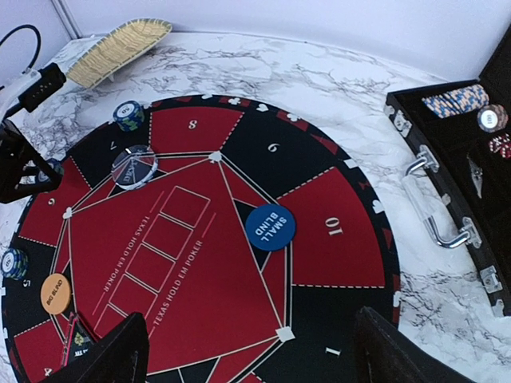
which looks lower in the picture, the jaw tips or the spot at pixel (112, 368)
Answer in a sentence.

In the picture, the spot at pixel (112, 368) appears lower than the jaw tips.

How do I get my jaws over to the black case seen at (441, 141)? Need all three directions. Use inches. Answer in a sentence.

Using the gripper's own axes, the move from the fingertips to the black case seen at (441, 141) is 9.0 inches to the right, 0.8 inches up and 8.0 inches forward.

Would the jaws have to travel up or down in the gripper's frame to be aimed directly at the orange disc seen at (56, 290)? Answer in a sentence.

For pointing at the orange disc seen at (56, 290), the required vertical shift in the end effector's frame is down.

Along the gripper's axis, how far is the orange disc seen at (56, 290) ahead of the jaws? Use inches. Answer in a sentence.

Only counting the approach direction, the orange disc seen at (56, 290) is forward of the fingertip plane by 4.3 inches.

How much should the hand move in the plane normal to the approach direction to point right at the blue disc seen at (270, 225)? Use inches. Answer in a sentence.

To center the blue disc seen at (270, 225) on the tool axis, the gripper moves 0.8 inches to the right and 2.3 inches down.

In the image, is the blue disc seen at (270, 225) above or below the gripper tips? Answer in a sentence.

The blue disc seen at (270, 225) appears above the gripper tips in the image.

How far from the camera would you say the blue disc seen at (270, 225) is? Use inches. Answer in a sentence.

The blue disc seen at (270, 225) appears at a camera distance of 10.4 inches.

